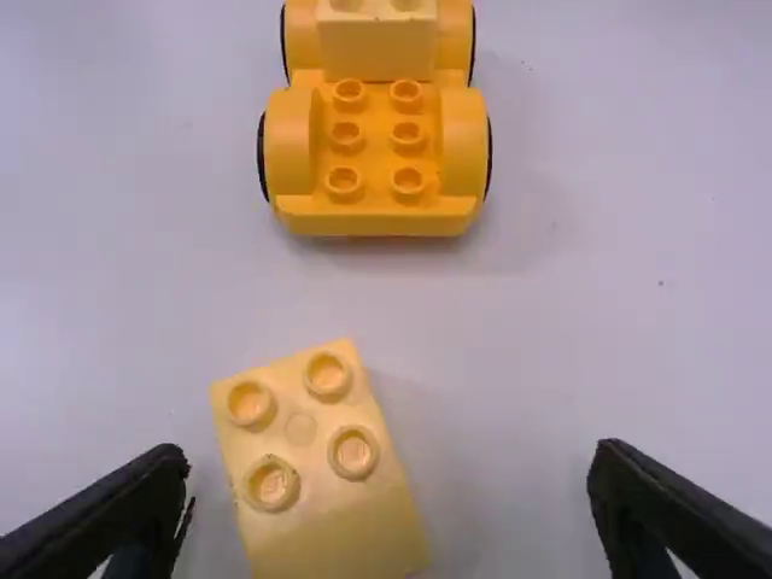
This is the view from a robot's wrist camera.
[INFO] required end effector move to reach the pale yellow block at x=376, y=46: left: 0.004 m; up: 0.078 m; forward: 0.077 m
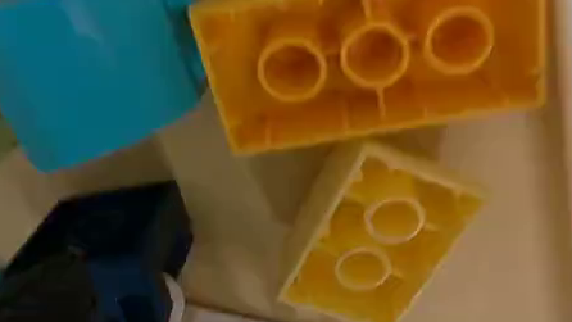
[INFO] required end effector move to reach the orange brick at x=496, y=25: right: 0.032 m; up: 0.041 m; forward: 0.026 m
